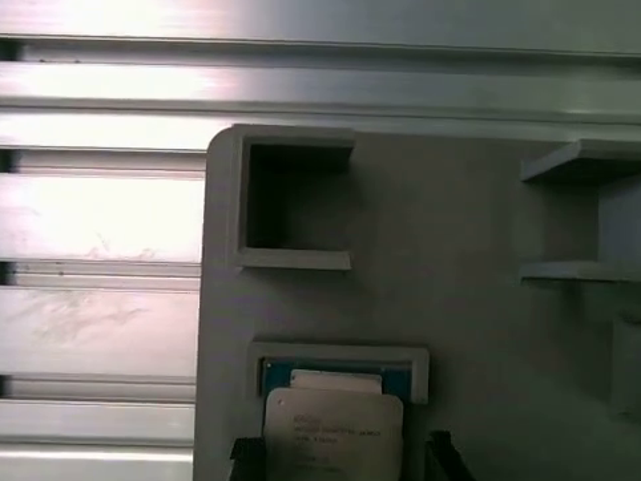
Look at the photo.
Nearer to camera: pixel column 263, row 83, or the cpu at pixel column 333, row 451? cpu at pixel column 333, row 451
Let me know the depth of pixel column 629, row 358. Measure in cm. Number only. 17.3
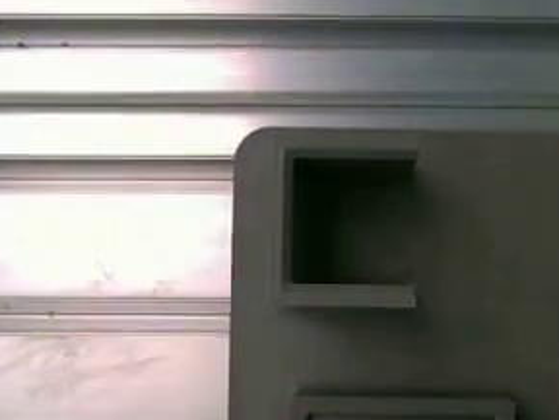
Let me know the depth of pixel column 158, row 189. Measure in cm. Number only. 22.3
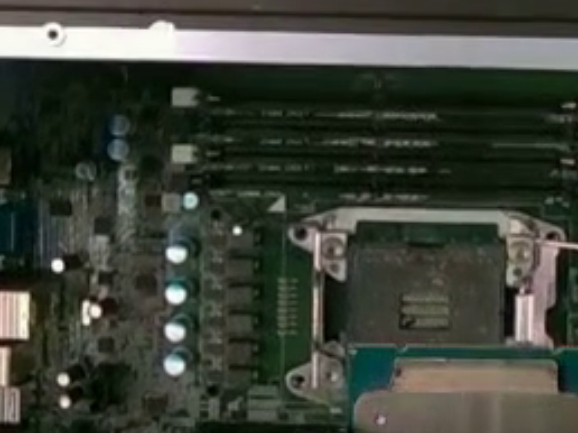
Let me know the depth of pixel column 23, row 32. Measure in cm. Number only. 19.2
